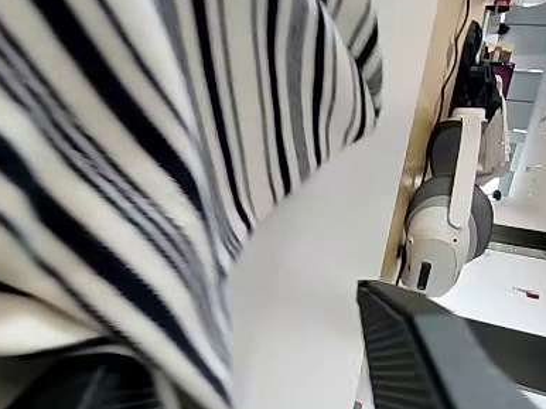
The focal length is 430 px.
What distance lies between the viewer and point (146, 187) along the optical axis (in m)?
0.07

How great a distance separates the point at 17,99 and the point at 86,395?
4.2 centimetres

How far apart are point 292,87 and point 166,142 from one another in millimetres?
48

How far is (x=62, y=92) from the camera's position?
2.49 inches

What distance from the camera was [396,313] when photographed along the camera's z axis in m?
0.07

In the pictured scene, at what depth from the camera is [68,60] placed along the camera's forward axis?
0.209 feet

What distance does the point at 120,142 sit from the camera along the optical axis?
68 millimetres

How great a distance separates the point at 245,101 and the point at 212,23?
0.058 ft

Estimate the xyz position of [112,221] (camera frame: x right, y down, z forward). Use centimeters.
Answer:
(-2.4, 0.3, 6.4)

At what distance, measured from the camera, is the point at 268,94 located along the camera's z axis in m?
0.10

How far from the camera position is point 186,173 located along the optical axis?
73mm

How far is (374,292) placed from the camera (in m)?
0.09

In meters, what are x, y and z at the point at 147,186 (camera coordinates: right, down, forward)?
(-0.020, -0.003, 0.070)

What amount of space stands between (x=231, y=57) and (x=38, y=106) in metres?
0.04

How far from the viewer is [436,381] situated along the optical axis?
5.9 cm

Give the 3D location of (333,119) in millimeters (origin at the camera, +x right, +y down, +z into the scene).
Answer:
(18, -24, 130)
